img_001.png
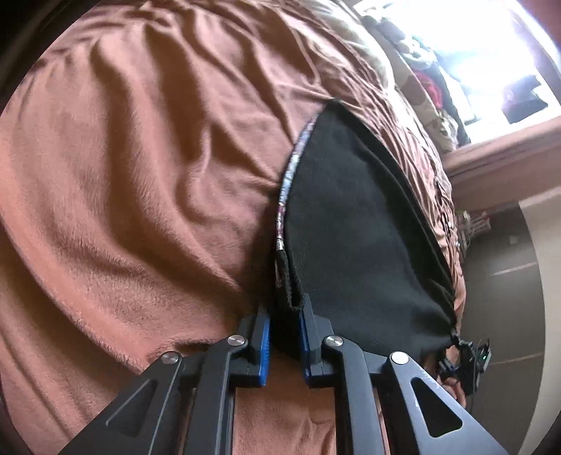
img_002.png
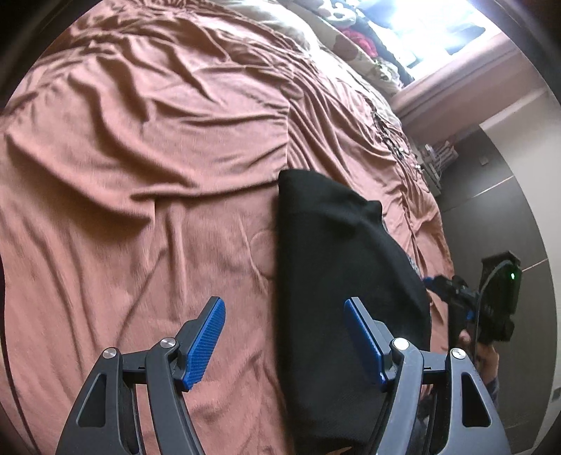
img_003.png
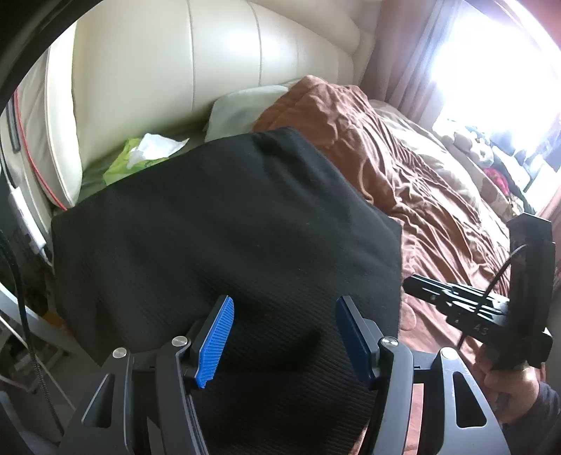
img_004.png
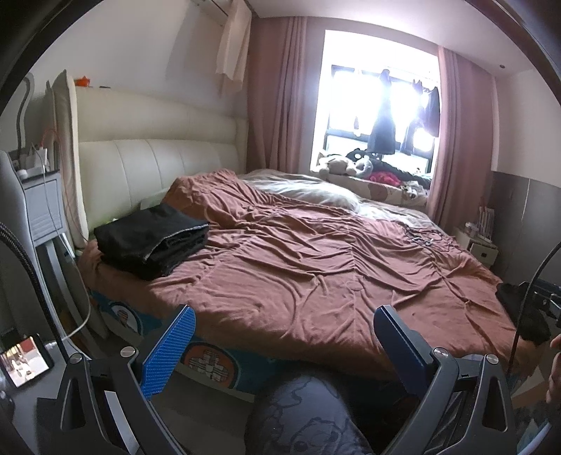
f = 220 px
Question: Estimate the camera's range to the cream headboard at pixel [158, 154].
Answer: The depth of the cream headboard at pixel [158, 154] is 35.6 inches.

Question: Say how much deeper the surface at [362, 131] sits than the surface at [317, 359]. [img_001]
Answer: The depth of the surface at [362, 131] minus the depth of the surface at [317, 359] comes out to 7.9 inches.

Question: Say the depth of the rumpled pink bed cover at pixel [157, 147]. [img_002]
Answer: The camera sees the rumpled pink bed cover at pixel [157, 147] at a depth of 7.1 inches.

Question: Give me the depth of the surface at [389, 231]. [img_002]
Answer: The distance from the camera to the surface at [389, 231] comes out to 15.7 inches.

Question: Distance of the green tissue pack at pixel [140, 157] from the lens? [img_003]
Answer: The green tissue pack at pixel [140, 157] lies at roughly 9.0 inches from the camera.

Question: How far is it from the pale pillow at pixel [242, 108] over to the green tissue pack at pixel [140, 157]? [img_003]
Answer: Between the pale pillow at pixel [242, 108] and the green tissue pack at pixel [140, 157], the distance is 9.4 inches.

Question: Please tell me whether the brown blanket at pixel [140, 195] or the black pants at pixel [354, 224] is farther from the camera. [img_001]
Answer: Between the brown blanket at pixel [140, 195] and the black pants at pixel [354, 224], the more distant from the lens is the black pants.

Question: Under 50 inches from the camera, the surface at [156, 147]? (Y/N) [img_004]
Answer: Y

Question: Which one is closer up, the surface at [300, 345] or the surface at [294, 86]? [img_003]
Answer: Comparing the surface at [300, 345] with the surface at [294, 86], the nearer to the camera is the surface at [300, 345].

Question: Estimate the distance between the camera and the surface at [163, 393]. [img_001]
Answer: The estimated depth of the surface at [163, 393] from the camera is 1.8 inches.

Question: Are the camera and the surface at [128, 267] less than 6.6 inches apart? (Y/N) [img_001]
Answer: Y

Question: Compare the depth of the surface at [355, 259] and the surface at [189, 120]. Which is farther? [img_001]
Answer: As for the surface at [355, 259] and the surface at [189, 120], the farther away is the surface at [355, 259].

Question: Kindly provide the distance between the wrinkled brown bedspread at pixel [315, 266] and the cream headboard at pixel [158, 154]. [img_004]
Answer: The estimated distance from the cream headboard at pixel [158, 154] to the wrinkled brown bedspread at pixel [315, 266] is 36.7 inches.

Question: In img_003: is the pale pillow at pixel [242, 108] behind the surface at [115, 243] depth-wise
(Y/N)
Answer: Y

